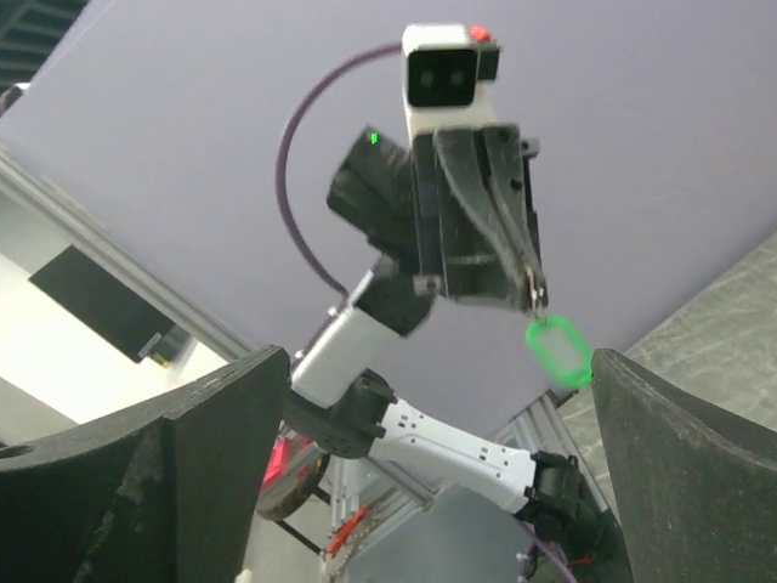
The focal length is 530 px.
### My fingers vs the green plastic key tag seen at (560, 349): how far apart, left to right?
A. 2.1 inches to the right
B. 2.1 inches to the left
A.

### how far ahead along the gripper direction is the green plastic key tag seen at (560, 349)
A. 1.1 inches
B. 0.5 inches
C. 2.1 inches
C.

